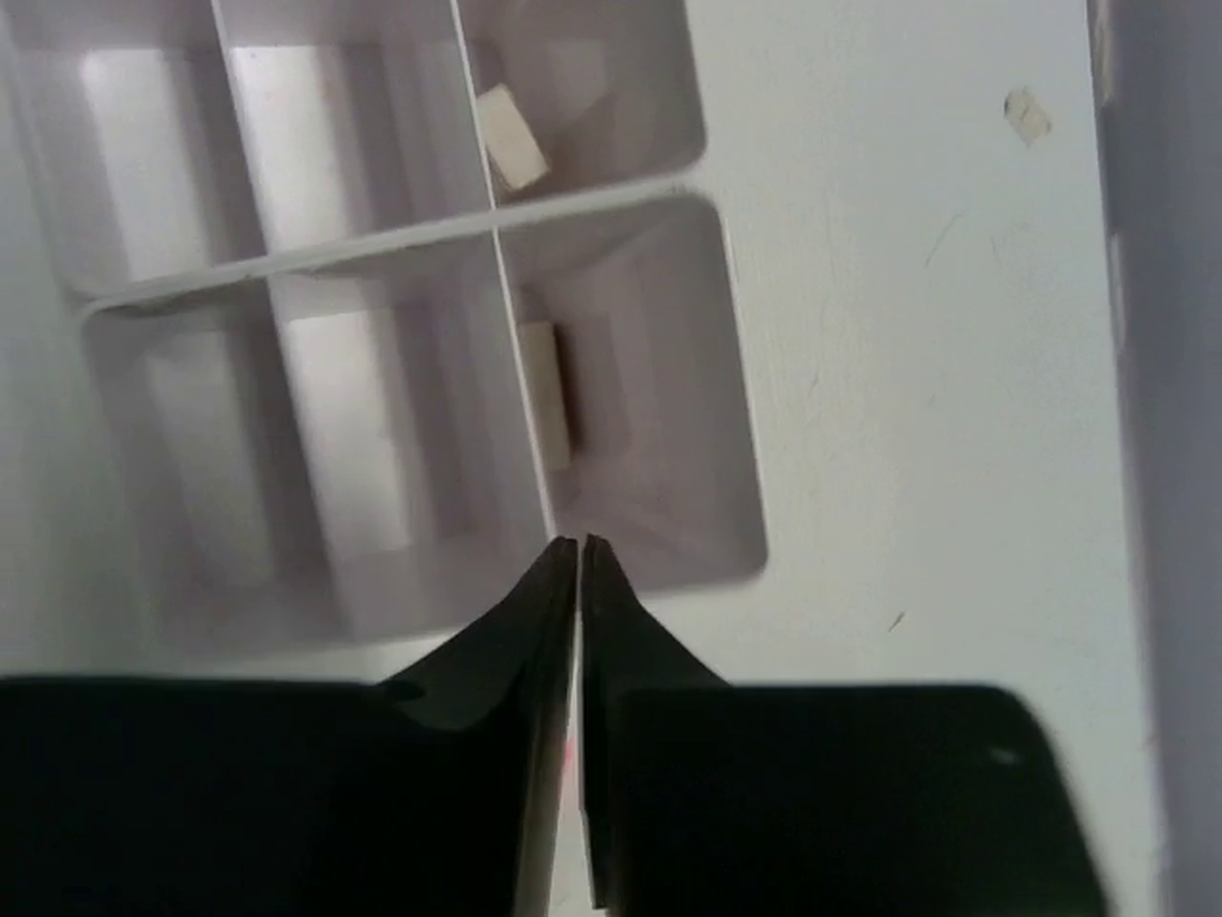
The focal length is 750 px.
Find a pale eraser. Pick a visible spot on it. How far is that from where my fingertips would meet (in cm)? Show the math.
Where the fingertips would meet: at (579, 553), depth ≈ 14.9 cm
Pale eraser: at (516, 153), depth ≈ 23.2 cm
Forward = object depth − fingertip depth = 23.2 − 14.9 = 8.3 cm
Right of the fingertips ≈ -2.3 cm
Down from the fingertips ≈ -11.5 cm
Total distance = √(forward² + right² + down²) = √(8.3² + (-2.3)² + (-11.5)²) = 14.4 cm
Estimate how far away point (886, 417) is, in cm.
35.9
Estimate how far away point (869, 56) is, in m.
0.35
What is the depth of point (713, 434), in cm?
19.0
